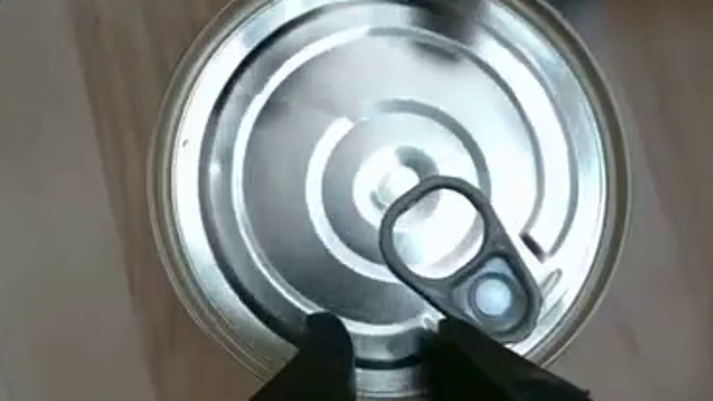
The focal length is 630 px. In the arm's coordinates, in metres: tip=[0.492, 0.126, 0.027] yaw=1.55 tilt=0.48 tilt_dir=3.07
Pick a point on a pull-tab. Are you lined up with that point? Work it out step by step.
Pull-tab: at (457, 261)
Where the gripper would land: (399, 351)
Offset right in the image ≈ 0.011 m
Offset up in the image ≈ 0.016 m
Image right, in the arm's axes = (cos(yaw), sin(yaw)) = (cos(1.55), sin(1.55)) = (0.021, 1.000)
Image up, in the arm's axes = (-sin(yaw), cos(yaw)) = (-1.000, 0.021)
Move = offset right × image right + offset up × image up = 0.011 × (0.021, 1.000) + 0.016 × (-1.000, 0.021) = (-0.016, 0.011) m
New position = tip + move = (0.492, 0.126) + (-0.016, 0.011) = (0.476, 0.137) m
Distance to move = √((-0.016)² + 0.011²) = 0.019 m
Lined up (within 0.02 m)? 0.019 < 0.02, so yes
